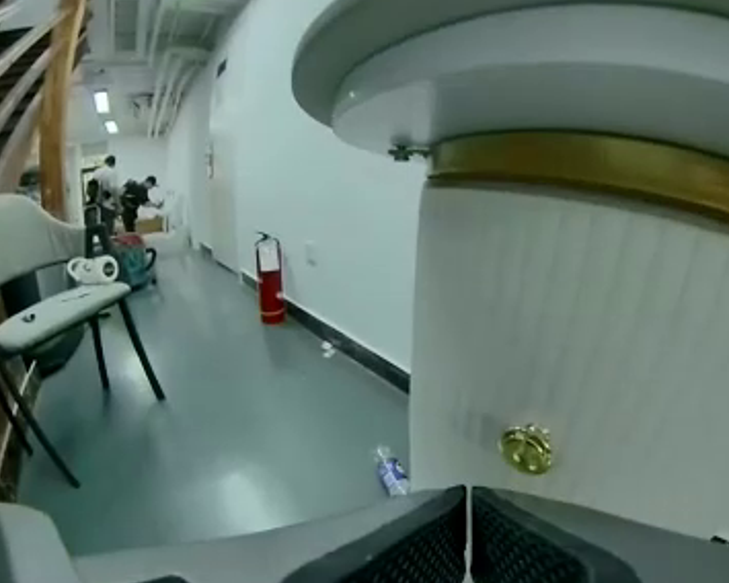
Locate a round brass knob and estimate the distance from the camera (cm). (528, 448), 11 centimeters
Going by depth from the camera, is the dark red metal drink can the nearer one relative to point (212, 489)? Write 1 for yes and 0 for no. not in this picture
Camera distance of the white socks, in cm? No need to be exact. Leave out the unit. not visible
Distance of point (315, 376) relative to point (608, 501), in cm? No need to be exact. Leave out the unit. 127
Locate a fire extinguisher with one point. (272, 280)
